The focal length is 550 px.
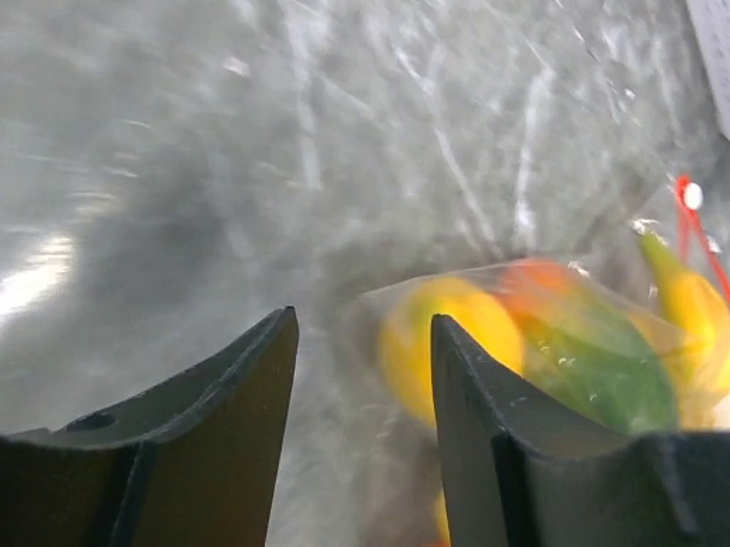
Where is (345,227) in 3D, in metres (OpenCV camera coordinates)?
(-0.009, -0.023, 0.278)

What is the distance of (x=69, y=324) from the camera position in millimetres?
231

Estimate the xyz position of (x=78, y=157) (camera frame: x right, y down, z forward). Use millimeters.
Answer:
(-118, -48, 228)

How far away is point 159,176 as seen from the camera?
0.241m

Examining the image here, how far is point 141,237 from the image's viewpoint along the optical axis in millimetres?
240

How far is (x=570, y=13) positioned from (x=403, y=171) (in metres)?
0.155

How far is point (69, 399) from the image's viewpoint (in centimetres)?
23.2

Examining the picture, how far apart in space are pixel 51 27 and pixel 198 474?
8.54 inches

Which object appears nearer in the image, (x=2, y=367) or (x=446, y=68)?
(x=2, y=367)

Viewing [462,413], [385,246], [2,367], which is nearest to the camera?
[462,413]

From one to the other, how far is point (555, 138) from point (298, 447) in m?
0.232

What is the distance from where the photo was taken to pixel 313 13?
0.264m

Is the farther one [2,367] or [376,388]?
[376,388]

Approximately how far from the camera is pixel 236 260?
25.7 cm

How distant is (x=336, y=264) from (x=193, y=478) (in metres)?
0.204

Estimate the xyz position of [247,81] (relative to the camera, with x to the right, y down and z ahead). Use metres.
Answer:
(-0.054, -0.089, 0.254)

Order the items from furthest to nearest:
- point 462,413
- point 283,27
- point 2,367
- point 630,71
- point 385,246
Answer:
point 630,71 > point 385,246 > point 283,27 > point 2,367 > point 462,413

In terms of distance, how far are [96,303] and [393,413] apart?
155mm

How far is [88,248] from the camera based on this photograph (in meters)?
0.232

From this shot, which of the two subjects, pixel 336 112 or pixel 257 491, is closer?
pixel 257 491

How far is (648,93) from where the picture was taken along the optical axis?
14.23 inches

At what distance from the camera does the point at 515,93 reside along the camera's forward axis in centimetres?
31.6

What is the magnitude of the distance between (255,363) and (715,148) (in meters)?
0.415
